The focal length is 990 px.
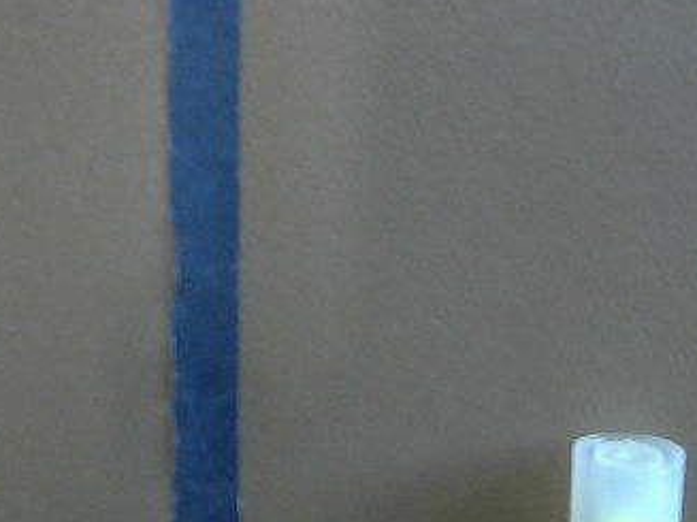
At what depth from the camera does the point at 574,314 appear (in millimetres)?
140

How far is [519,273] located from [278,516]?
52mm

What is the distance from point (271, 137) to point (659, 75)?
55 millimetres

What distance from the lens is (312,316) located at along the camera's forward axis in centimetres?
14.6

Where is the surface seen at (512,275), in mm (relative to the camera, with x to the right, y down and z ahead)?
(24, 2, 140)

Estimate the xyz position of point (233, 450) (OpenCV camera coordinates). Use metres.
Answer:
(-0.017, 0.029, 0.151)

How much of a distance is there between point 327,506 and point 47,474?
43mm

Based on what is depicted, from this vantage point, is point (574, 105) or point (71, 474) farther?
point (71, 474)

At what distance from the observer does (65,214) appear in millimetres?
149

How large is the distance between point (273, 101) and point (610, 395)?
0.211 feet

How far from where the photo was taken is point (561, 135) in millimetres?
136

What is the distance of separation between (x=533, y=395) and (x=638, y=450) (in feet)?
0.06

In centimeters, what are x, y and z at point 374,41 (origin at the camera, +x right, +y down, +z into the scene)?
(0.4, -3.0, 13.8)

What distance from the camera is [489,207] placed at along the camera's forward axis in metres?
0.14

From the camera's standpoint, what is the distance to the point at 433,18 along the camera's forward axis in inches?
5.35

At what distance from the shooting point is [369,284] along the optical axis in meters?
0.14

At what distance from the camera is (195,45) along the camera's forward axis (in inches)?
5.58

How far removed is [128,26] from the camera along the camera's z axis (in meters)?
0.14

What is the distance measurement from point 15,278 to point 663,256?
0.308 feet

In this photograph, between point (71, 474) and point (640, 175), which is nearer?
point (640, 175)
